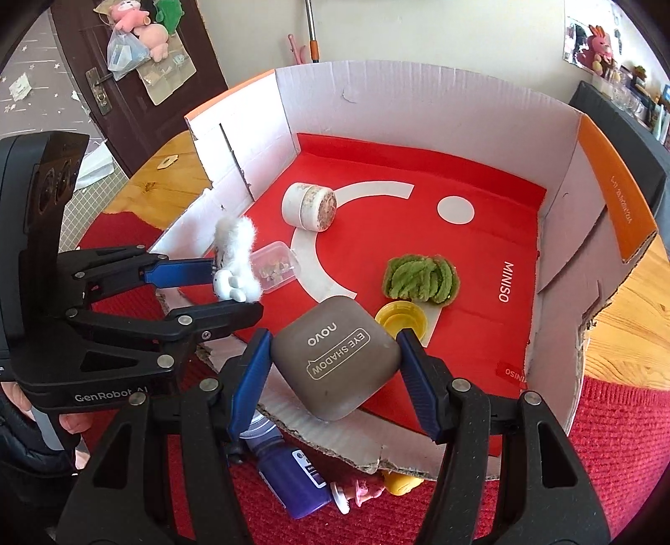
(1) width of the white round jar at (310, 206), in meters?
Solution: I'd say 0.042 m.
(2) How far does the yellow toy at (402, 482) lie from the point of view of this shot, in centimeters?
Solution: 9.1 cm, roughly.
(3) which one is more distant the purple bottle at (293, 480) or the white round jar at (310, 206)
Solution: The white round jar is the more distant one.
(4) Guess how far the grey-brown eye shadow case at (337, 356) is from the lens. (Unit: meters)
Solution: Roughly 0.104 m.
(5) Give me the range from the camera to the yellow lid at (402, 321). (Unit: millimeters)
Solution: Roughly 148 mm from the viewpoint.
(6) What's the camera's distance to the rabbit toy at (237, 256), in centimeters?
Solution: The depth is 12.8 cm.
